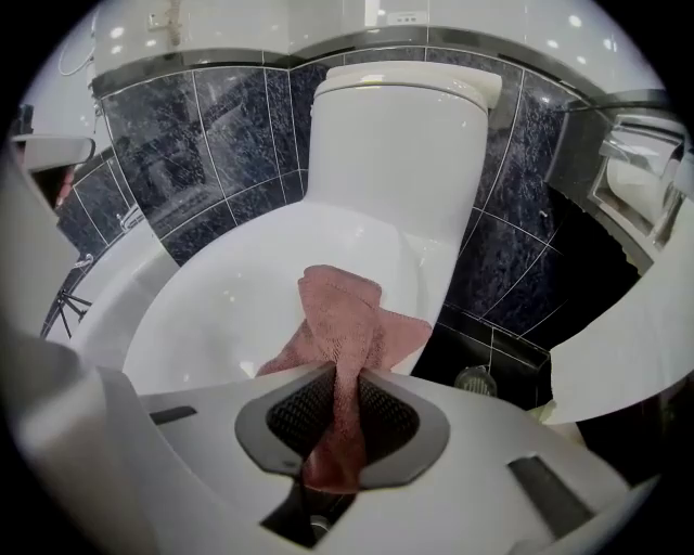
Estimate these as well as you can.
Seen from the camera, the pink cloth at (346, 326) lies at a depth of 4 in.
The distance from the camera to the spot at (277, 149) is 18 in.
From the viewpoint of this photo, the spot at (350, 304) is 5 in away.
